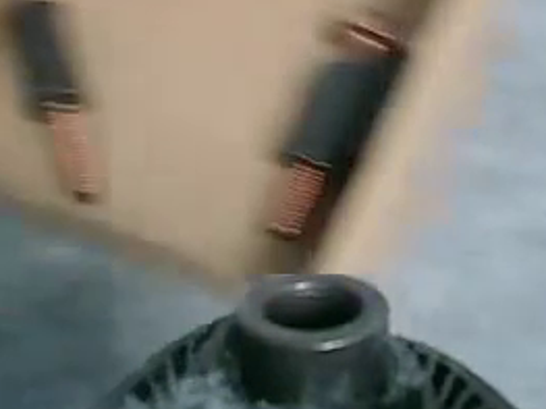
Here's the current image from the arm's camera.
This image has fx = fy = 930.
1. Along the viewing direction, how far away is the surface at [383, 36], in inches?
Roughly 11.3 in
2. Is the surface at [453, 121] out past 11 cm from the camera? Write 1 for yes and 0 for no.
1
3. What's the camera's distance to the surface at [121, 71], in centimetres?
Roughly 30.3 cm
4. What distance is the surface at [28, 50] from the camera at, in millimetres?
Roughly 294 mm
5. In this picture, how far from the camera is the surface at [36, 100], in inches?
Roughly 11.4 in
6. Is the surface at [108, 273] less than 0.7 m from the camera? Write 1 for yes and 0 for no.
1
